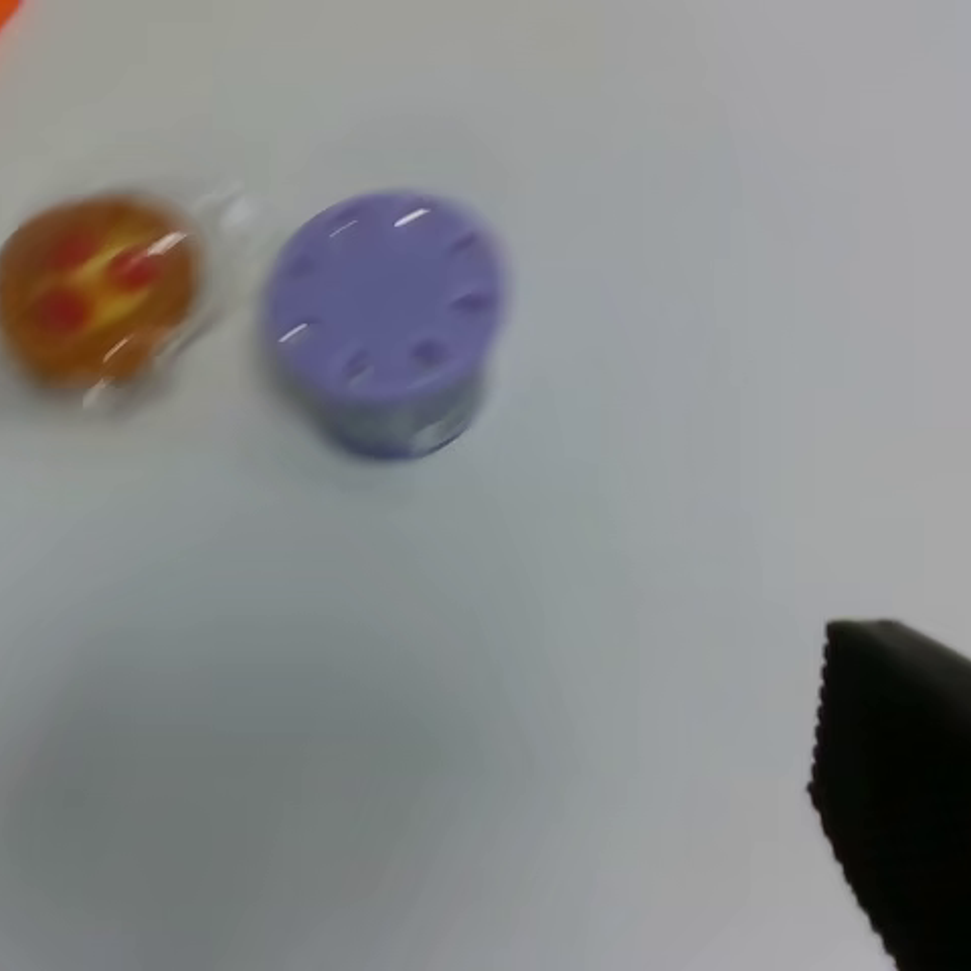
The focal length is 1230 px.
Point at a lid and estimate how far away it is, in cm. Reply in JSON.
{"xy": [385, 298], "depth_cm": 37.9}
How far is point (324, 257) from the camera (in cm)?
38.8
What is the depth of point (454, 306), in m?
0.376
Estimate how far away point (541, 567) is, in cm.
39.2
